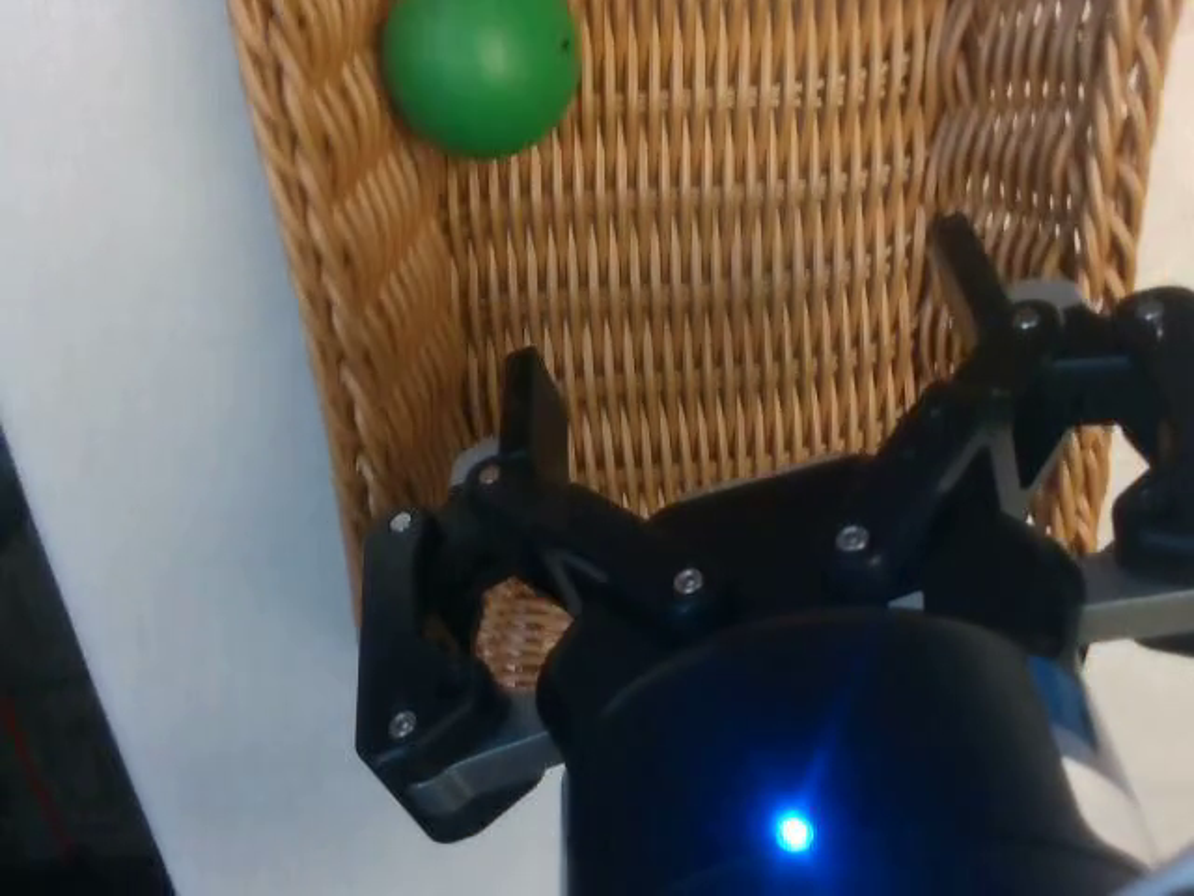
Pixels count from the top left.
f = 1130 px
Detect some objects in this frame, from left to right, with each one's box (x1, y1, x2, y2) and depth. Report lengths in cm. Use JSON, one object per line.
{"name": "wicker basket", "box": [229, 0, 1179, 567], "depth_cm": 30.2}
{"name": "green ball", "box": [381, 0, 580, 157], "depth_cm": 25.3}

